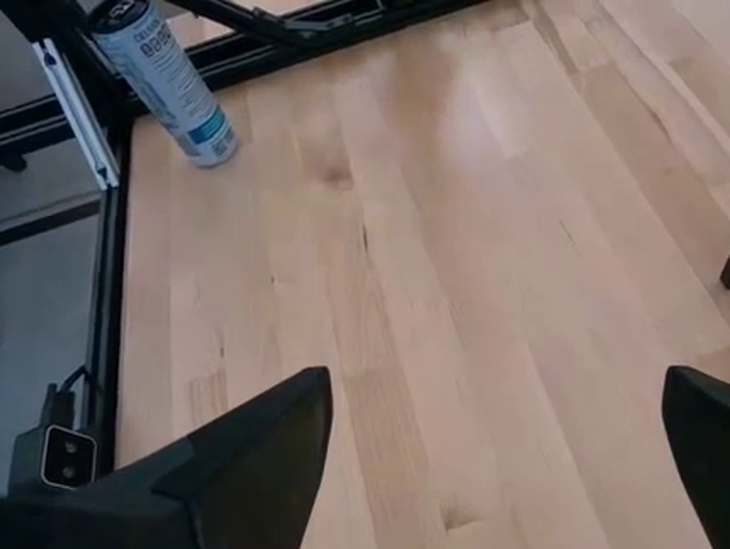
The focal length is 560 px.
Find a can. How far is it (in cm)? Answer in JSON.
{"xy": [131, 33], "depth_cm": 45.0}
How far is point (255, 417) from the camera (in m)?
0.08
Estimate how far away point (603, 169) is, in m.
0.49
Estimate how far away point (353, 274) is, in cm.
47.5
